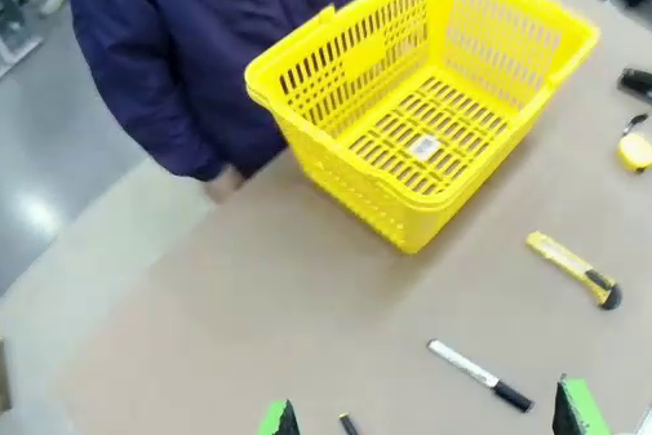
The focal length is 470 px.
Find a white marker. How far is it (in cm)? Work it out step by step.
Position in the image: (504, 390)
Edges: (430, 341), (530, 408)
Span in the image = √((530 − 430)² + (408 − 341)²) = 120 px
Physical span ≈ 13.8 cm
Depth = focal length × physical span ÷ span in the image = 470 × 13.8 ÷ 120 = 54.0 cm
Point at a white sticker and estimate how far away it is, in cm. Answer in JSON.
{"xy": [426, 145], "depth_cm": 63.2}
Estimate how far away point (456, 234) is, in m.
0.586
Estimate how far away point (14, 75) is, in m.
1.970
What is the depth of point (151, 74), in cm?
57.2
